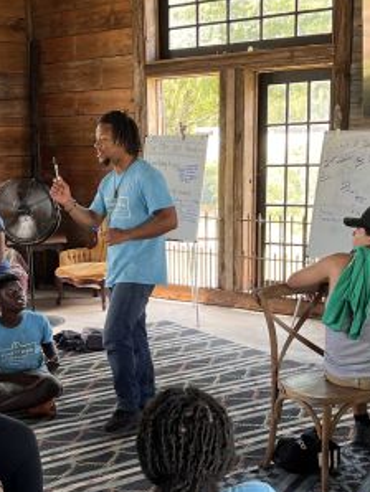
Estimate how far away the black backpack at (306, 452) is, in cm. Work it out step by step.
Endpoints: (273, 452), (340, 452)
Actual size ≈ 28.6 cm
Size in the image = 340 - 273 = 67 px
Focal length ≈ 790 px
Distance = focal length × actual size / size in the image = 790 × 28.6 / 67 = 337.2 cm
